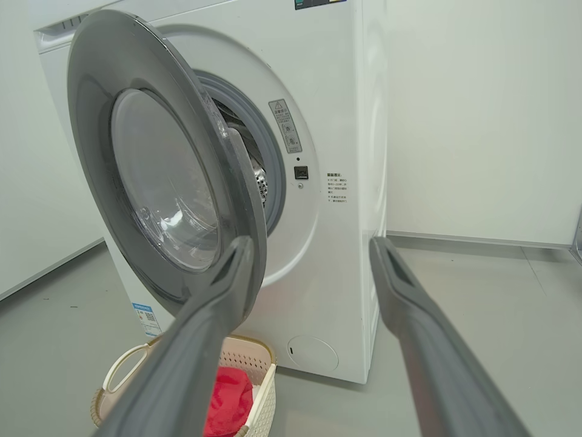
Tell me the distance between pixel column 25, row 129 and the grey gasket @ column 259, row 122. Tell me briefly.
They're about 106.6 cm apart.
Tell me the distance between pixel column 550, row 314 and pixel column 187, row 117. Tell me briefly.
They're about 94.0 cm apart.
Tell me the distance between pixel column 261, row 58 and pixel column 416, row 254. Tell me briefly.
They're about 90.5 cm apart.
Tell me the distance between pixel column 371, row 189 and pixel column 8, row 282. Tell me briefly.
They're about 123.3 cm apart.
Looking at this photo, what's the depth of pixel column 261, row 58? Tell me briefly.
It's about 39.5 cm away.
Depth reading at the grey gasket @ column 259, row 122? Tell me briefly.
It's roughly 44.7 cm from the lens.
